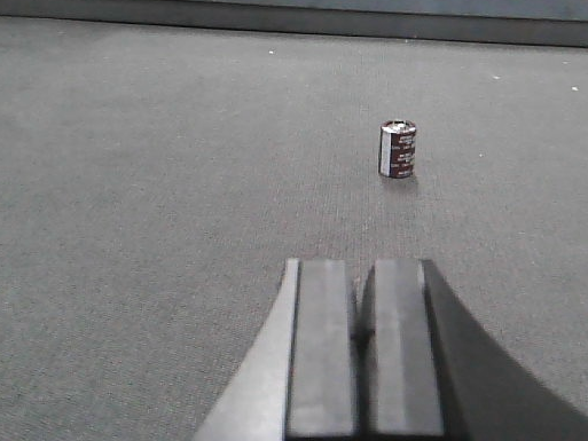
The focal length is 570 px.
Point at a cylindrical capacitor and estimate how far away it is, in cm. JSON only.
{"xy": [397, 149], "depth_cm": 47.2}
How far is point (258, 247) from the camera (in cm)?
37.3
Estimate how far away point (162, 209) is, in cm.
41.9
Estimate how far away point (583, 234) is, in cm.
41.6
